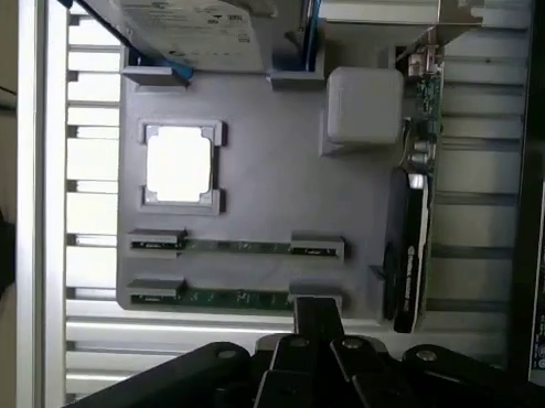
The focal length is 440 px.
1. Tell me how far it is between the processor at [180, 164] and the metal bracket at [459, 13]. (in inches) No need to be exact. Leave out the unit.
7
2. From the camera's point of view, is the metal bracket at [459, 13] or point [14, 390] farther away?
point [14, 390]
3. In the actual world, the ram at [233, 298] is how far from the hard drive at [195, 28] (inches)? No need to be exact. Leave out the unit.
7
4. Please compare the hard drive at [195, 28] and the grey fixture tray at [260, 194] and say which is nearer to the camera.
hard drive
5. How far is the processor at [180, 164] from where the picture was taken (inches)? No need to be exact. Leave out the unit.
12
